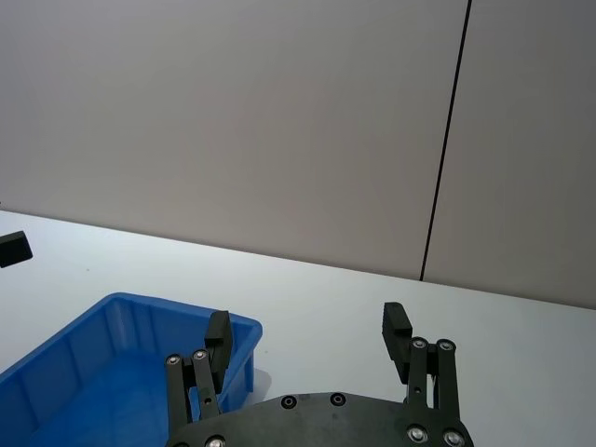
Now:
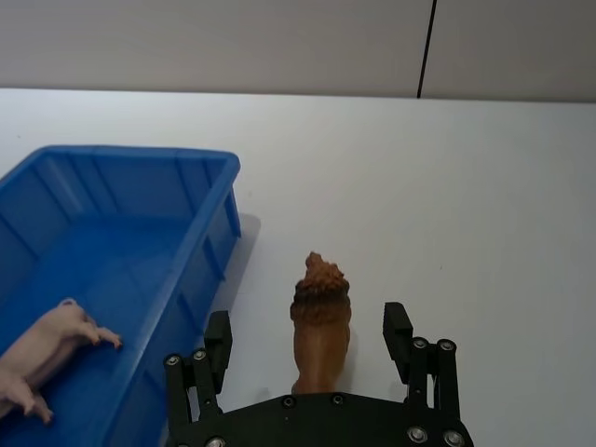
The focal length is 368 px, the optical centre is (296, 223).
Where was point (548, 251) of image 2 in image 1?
out of view
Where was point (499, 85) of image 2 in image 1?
[490, 278]
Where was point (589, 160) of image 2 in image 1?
[568, 360]
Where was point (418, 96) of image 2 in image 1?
[421, 279]
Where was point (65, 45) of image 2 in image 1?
[143, 202]
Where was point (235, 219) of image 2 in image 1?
[250, 376]
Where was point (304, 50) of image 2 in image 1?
[328, 231]
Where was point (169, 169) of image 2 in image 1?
[206, 326]
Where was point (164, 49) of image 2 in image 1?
[217, 215]
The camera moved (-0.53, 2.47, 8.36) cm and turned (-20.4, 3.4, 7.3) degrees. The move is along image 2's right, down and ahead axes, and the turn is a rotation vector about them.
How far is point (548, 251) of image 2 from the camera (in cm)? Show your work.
Match in image 1: out of view, so can't triangulate
Depth: about 29.0 cm
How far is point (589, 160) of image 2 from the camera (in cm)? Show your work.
Match in image 1: (568, 360)
Lens distortion: small
Corrected for the turn = (568, 360) rotated by (20.4, -3.4, -7.3) degrees = (530, 190)
Parallax in x = 530 - 589 = -59 px
Pixels from centre = 530 - 296 = 234 px
Depth = (focal length * move right - pixels from centre * move ahead) / parallax = (368 * (-0.53) - 234 * 8.36) / (-59) = (-195.04 - 1956.24) / (-59) = -2151.28 / (-59) = 36.5 cm
